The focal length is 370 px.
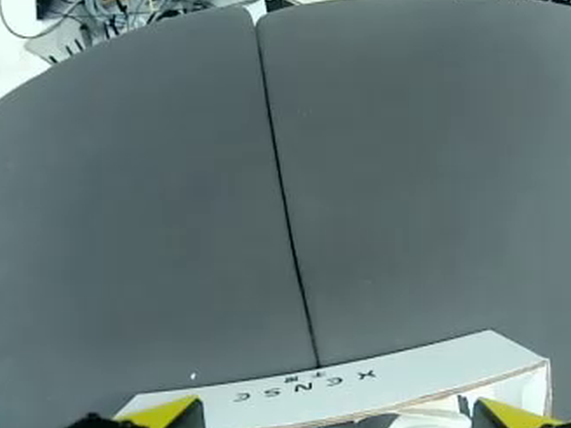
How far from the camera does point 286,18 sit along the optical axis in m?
0.347

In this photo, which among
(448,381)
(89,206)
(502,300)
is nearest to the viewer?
(448,381)

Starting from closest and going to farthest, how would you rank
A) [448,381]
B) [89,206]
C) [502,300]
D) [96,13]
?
[448,381] → [502,300] → [89,206] → [96,13]

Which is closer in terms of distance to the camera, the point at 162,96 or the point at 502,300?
the point at 502,300

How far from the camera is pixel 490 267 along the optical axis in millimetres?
313

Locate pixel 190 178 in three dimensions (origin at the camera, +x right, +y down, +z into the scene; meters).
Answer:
(-0.090, -0.036, 0.341)

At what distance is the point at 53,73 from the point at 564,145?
23.67 inches

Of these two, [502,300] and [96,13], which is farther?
[96,13]

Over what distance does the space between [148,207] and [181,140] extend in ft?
0.236

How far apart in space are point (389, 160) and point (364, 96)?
0.221ft

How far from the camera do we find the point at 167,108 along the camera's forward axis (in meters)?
0.349

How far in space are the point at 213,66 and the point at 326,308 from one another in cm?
26.3

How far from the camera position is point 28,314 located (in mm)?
348

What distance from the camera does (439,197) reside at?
12.68 inches

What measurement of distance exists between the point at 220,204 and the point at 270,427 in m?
0.198

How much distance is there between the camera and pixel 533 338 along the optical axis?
303 mm

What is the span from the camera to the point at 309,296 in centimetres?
32.5

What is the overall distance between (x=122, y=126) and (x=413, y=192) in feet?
0.977

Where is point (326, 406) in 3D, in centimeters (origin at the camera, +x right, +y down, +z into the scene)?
(2.7, 13.7, 23.7)

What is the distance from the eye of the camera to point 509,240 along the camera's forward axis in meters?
0.313

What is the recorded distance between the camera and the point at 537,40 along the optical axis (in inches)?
12.83

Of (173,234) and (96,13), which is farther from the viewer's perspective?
(96,13)

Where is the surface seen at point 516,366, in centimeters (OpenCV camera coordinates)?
(17.0, 10.8, 21.6)
